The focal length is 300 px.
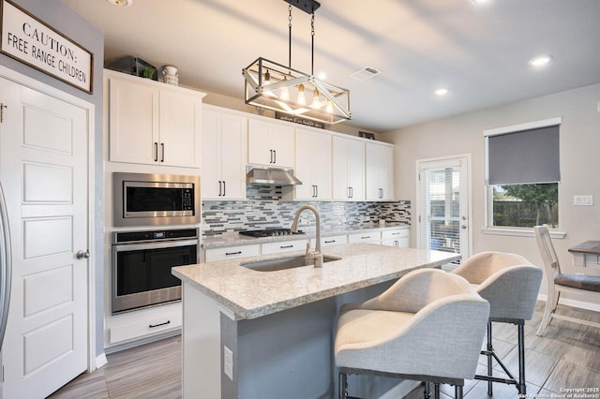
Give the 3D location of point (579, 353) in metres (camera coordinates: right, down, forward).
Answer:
(2.28, 1.25, 2.40)

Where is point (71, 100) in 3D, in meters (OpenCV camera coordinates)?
(-1.59, -0.69, 2.06)

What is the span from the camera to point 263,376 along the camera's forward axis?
50.6 inches

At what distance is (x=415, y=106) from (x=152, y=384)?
13.8ft

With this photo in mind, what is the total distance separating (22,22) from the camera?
5.65ft

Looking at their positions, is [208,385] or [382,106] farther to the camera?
[382,106]

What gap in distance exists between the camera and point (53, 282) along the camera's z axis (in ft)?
6.44

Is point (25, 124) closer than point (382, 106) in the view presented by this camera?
Yes

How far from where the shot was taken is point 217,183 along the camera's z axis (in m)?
3.28

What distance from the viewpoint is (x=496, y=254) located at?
2.03 metres

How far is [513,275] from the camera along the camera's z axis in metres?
1.61

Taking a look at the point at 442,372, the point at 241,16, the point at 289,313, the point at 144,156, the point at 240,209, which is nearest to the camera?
the point at 442,372

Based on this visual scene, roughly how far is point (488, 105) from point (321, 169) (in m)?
2.45

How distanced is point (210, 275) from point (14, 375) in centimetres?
139

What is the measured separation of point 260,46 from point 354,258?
1.93 m

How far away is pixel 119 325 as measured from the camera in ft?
8.12

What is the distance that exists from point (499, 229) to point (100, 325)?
475cm

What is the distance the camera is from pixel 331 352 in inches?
62.5

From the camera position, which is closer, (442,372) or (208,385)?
(442,372)

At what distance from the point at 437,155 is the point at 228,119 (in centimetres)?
336

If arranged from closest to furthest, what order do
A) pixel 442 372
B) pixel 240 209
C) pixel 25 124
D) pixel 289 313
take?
1. pixel 442 372
2. pixel 289 313
3. pixel 25 124
4. pixel 240 209

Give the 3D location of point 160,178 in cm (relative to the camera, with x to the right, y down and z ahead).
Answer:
(-126, -19, 268)

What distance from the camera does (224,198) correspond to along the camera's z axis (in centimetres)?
332
